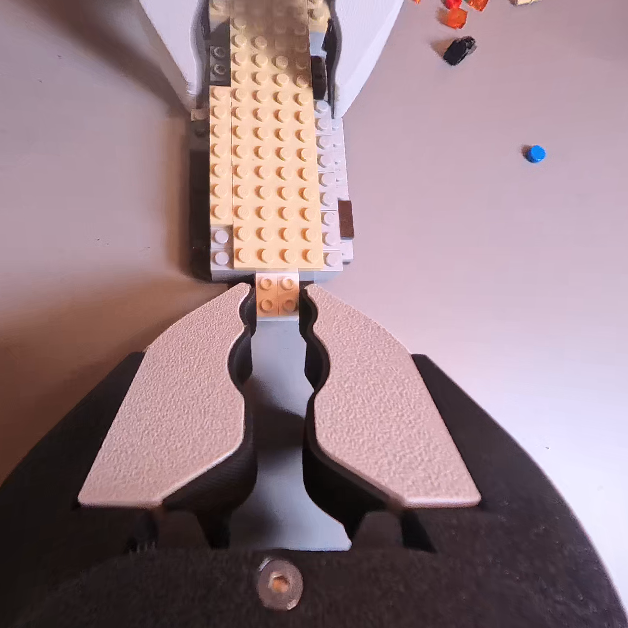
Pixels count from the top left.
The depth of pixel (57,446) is 2.7in.
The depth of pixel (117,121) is 6.0in.
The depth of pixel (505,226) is 7.3in.
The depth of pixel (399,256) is 6.7in.
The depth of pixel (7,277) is 5.2in.
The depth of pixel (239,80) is 5.8in.
